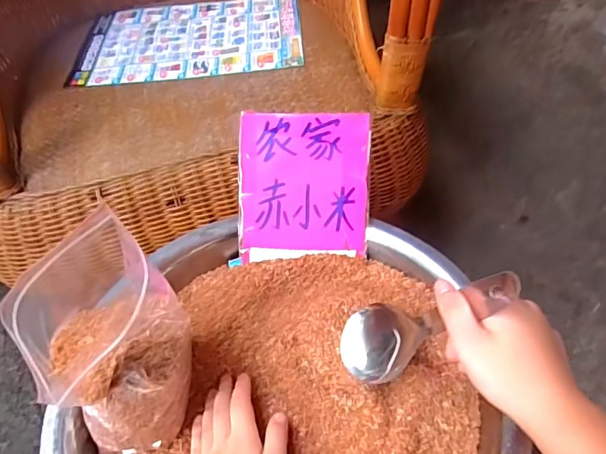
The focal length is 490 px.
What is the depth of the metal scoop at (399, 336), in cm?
40.0
